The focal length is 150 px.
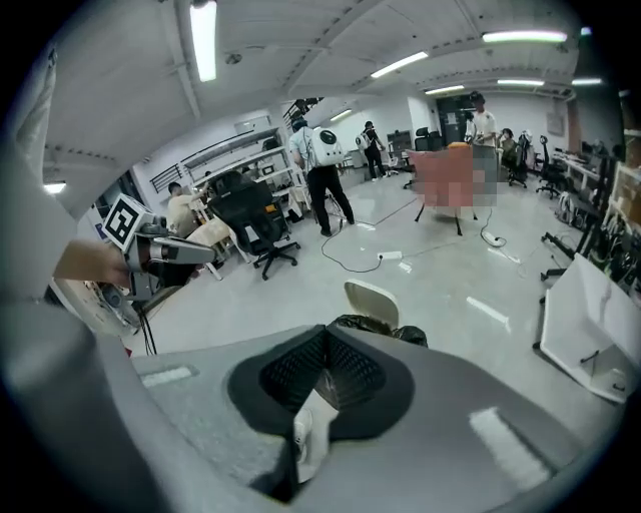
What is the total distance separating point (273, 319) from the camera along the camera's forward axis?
3.814 feet

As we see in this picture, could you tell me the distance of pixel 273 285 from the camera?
152.8cm

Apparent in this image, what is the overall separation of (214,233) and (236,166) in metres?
1.396

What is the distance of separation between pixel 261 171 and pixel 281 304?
2.535 m

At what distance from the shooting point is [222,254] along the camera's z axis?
2621 mm

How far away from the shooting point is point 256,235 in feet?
4.561

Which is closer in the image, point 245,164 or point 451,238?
point 451,238

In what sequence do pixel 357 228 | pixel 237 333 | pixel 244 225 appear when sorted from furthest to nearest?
pixel 357 228
pixel 244 225
pixel 237 333

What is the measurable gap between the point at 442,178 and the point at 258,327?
2082 mm

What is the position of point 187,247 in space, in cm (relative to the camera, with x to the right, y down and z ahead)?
(-19.4, -0.8, 17.5)

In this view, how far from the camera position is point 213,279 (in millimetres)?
2083

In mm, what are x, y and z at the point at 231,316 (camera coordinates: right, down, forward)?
(-912, 623, 1322)

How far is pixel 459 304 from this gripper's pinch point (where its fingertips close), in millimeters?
1135

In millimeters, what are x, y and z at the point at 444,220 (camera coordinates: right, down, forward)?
(1459, -397, 1530)

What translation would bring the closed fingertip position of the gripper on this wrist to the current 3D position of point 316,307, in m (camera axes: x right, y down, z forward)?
(-0.041, 0.360, 1.032)

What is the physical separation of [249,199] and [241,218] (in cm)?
20.4

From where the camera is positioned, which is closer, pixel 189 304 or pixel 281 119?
pixel 189 304

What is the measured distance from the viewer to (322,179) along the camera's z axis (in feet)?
5.655

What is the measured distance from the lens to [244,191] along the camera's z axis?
3.716 ft

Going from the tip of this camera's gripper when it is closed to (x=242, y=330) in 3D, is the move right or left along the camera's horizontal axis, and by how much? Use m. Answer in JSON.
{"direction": "left", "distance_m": 0.688}

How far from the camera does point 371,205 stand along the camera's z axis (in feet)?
8.261

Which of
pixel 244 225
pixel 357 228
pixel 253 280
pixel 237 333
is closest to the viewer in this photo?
pixel 237 333

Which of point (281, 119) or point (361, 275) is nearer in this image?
point (361, 275)

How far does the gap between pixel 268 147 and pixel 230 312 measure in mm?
2836

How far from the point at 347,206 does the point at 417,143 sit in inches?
90.50

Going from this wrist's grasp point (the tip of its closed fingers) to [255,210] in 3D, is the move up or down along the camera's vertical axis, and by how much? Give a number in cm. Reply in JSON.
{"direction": "up", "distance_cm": 44.5}

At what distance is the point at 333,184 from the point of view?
1821 mm
